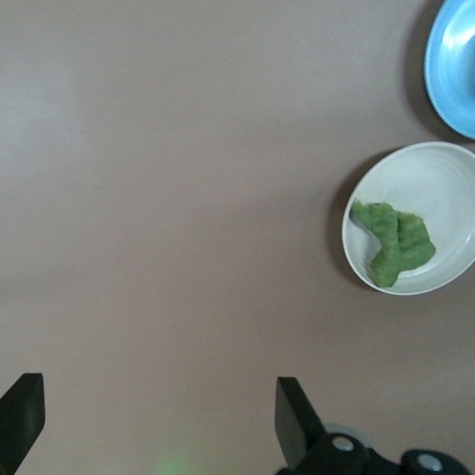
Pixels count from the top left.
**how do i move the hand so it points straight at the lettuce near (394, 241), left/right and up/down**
Move the gripper 27.1 cm right and 4.1 cm up.

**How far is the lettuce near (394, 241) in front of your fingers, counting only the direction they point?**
About 33.2 cm, forward only.

